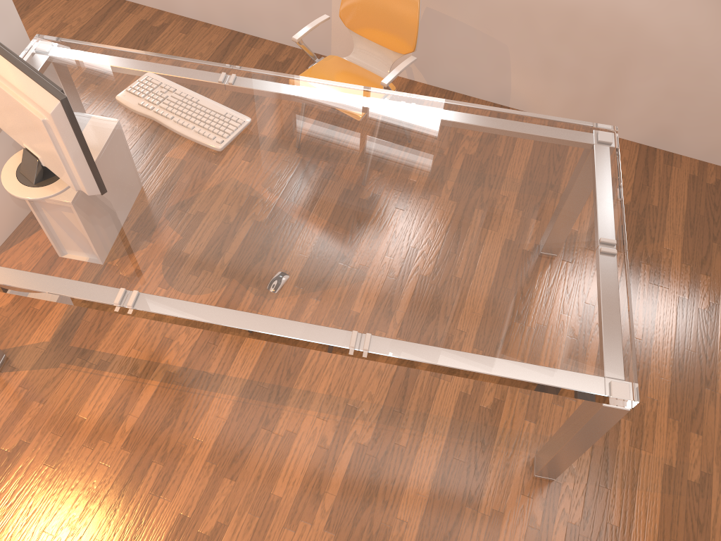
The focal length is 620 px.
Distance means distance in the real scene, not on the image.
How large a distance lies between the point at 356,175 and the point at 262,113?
44cm

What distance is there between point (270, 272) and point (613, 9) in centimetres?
209

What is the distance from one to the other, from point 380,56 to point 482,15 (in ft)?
2.05

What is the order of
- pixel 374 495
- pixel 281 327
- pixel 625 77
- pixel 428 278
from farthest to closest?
pixel 625 77 → pixel 374 495 → pixel 428 278 → pixel 281 327

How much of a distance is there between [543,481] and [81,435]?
171 centimetres

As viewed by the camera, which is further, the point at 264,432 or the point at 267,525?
the point at 264,432

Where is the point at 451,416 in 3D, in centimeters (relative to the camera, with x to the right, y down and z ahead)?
(35, 57, 242)

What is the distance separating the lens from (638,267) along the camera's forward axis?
9.41 ft

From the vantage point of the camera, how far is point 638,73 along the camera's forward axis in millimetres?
3029

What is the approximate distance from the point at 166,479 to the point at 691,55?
9.46ft

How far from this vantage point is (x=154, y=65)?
92.6 inches

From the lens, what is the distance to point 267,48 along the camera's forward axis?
3.62 meters

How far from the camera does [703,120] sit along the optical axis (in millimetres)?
3100

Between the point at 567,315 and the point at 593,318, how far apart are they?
0.25 ft

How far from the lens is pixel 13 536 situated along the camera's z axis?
2.10 meters

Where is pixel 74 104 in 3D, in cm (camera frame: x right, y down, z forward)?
(-101, -59, 221)

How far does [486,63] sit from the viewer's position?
10.8 feet

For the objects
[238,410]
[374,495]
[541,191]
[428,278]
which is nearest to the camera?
[428,278]

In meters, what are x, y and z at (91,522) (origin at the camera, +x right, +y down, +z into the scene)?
(-0.92, 0.86, 2.14)

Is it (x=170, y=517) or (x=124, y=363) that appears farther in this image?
(x=124, y=363)

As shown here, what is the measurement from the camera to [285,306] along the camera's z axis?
5.88ft

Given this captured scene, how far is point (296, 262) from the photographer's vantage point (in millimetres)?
1880

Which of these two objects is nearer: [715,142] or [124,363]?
[124,363]
